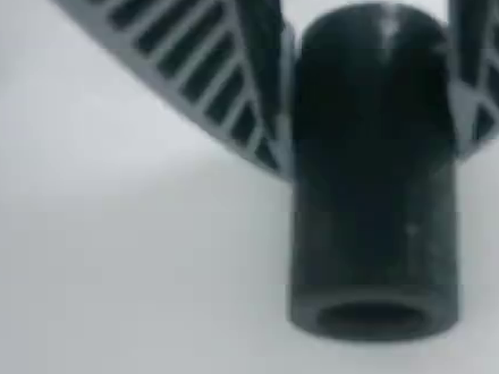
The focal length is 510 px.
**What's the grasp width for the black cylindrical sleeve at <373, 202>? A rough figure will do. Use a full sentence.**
The width across the black cylindrical sleeve at <373, 202> works out to 0.03 m.

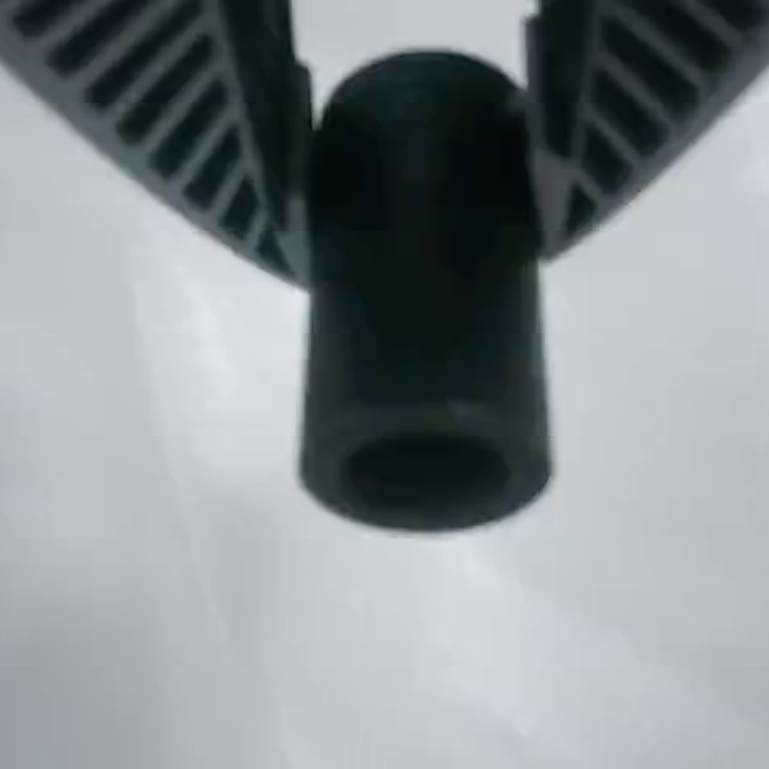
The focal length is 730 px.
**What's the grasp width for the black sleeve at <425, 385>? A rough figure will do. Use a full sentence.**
The width across the black sleeve at <425, 385> works out to 0.04 m.

